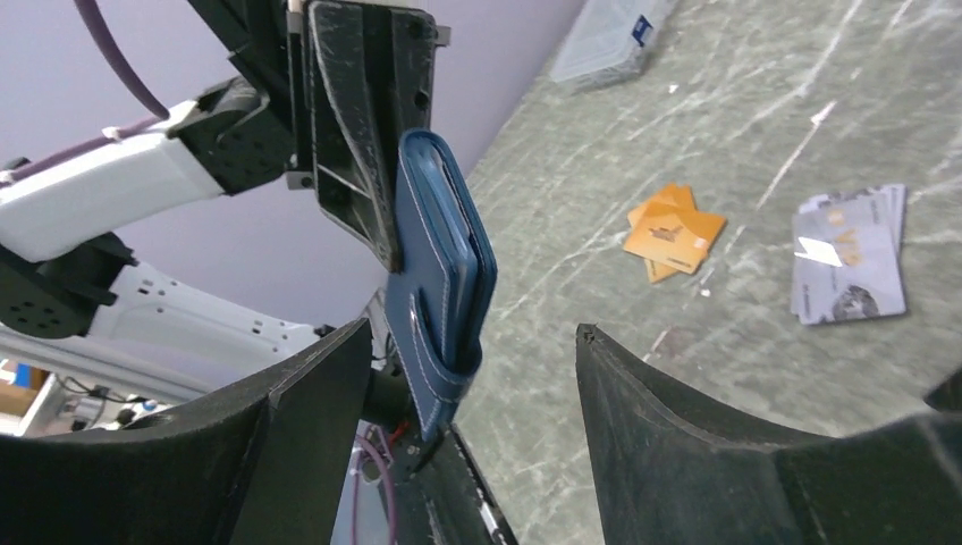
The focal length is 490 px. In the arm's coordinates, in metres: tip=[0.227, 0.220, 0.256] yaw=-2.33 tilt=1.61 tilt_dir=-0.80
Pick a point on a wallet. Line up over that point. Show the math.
Wallet: at (442, 283)
Going straight down, the gripper lands at: (800, 513)
Error right in the picture ~ -0.006 m
Error up in the picture ~ 0.019 m
Picture right, in the arm's axes = (cos(yaw), sin(yaw)) = (cos(-2.33), sin(-2.33)) = (-0.688, -0.725)
Picture up, in the arm's axes = (-sin(yaw), cos(yaw)) = (0.725, -0.688)
Move = error right * picture right + error up * picture up = -0.006 * (-0.688, -0.725) + 0.019 * (0.725, -0.688) = (0.018, -0.009) m
New position = tip + move = (0.227, 0.220) + (0.018, -0.009) = (0.245, 0.211) m
Length of the move = sqrt(0.018**2 + (-0.009)**2) = 0.02012 m
Lined up before moving (within 0.02 m)? 0.02012 >= 0.02, so no
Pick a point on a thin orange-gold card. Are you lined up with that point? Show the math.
Thin orange-gold card: at (676, 232)
Going straight down, the gripper lands at: (800, 513)
Error right in the picture ~ -0.007 m
Error up in the picture ~ 0.231 m
Picture right, in the arm's axes = (cos(yaw), sin(yaw)) = (cos(-2.33), sin(-2.33)) = (-0.688, -0.725)
Picture up, in the arm's axes = (-sin(yaw), cos(yaw)) = (0.725, -0.688)
Move = error right * picture right + error up * picture up = -0.007 * (-0.688, -0.725) + 0.231 * (0.725, -0.688) = (0.172, -0.154) m
New position = tip + move = (0.227, 0.220) + (0.172, -0.154) = (0.399, 0.066) m
Length of the move = sqrt(0.172**2 + (-0.154)**2) = 0.231 m
Lined up (within 0.02 m)? 0.231 >= 0.02, so no
